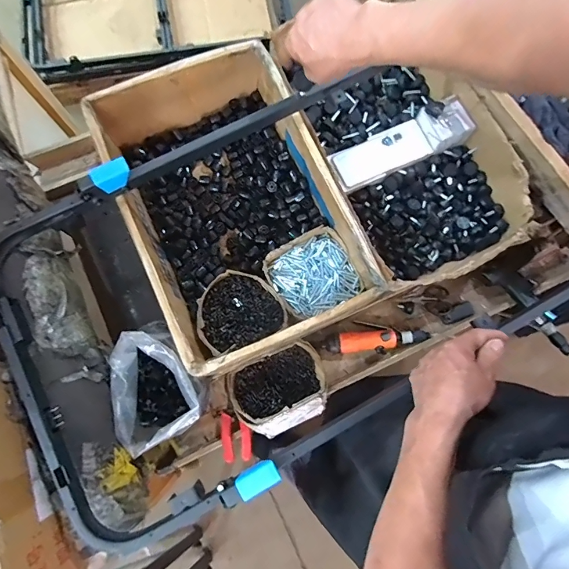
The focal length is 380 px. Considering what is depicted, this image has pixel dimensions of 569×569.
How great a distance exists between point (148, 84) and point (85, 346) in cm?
46.9

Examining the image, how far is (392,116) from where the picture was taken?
0.833 metres

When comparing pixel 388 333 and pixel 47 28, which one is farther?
pixel 47 28

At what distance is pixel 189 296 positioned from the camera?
0.737 meters

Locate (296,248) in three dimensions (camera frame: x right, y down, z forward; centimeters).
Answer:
(2.3, -7.0, 72.9)

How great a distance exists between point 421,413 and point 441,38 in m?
0.390

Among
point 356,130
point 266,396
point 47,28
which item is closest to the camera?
point 266,396

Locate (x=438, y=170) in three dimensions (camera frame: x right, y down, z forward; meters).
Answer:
(0.318, -0.236, 0.779)

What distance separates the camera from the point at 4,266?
56.9 centimetres

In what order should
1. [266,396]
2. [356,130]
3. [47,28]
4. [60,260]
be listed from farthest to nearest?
[47,28], [356,130], [266,396], [60,260]

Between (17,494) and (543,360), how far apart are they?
1.602m

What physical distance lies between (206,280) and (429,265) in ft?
1.468

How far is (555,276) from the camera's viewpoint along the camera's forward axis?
824 millimetres

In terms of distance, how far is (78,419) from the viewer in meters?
0.564

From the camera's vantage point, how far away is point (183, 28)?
63.17 inches

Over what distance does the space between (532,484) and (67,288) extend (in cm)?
65.9

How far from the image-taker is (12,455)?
0.525 metres

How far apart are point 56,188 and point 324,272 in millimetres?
619

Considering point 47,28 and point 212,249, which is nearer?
point 212,249

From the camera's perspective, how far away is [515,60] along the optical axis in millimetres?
339

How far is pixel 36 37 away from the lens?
1465 mm

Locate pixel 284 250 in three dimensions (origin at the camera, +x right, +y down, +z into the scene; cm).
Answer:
(-0.1, -6.4, 71.0)

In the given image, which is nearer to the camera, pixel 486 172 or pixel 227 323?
pixel 227 323
